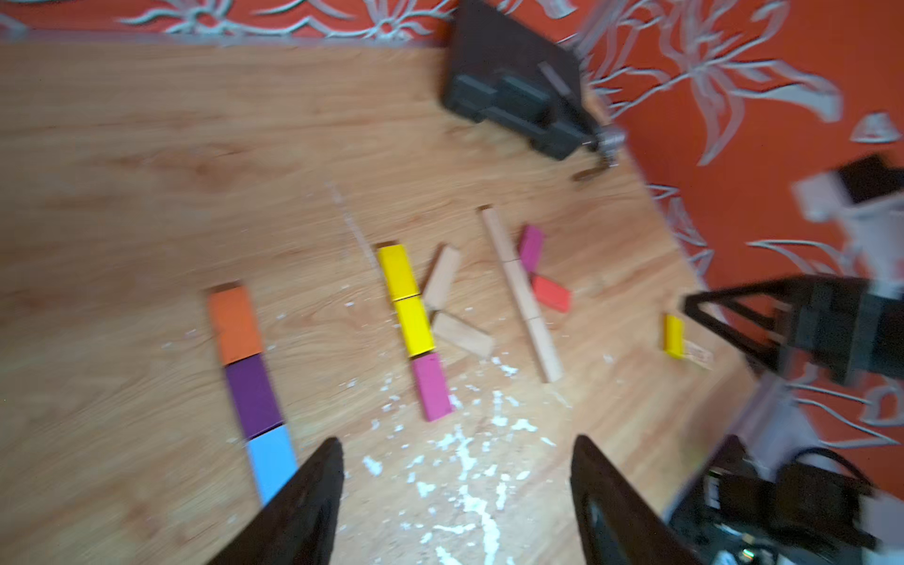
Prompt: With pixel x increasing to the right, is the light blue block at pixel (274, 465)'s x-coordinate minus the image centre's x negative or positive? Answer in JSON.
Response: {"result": "negative"}

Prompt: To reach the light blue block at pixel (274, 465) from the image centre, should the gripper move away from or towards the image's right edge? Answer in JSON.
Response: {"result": "away from"}

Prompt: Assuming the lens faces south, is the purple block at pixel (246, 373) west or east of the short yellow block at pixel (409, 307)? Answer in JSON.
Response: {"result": "east"}

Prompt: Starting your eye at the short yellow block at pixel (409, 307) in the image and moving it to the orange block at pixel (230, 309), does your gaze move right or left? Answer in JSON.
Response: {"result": "left"}

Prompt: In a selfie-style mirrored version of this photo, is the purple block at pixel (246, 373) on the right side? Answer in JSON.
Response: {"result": "yes"}

